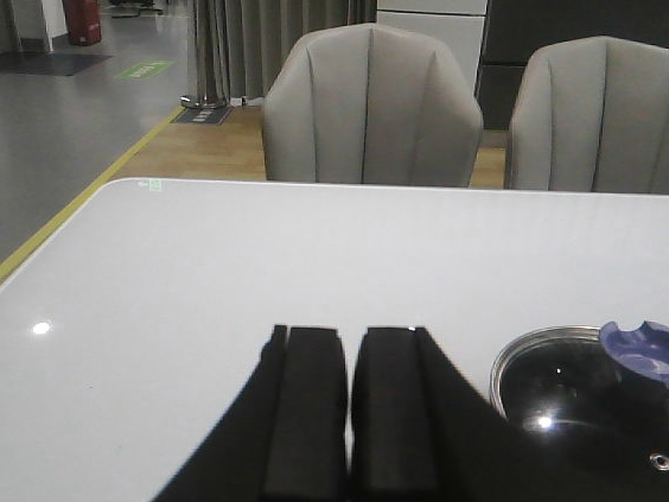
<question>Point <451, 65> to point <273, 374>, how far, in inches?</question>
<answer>49.9 inches</answer>
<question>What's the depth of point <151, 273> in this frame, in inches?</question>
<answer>25.8 inches</answer>
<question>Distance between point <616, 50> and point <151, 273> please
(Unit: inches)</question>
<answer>44.7 inches</answer>
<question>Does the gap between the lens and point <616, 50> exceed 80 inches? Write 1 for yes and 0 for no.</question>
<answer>0</answer>
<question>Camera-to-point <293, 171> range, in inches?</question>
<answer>50.4 inches</answer>
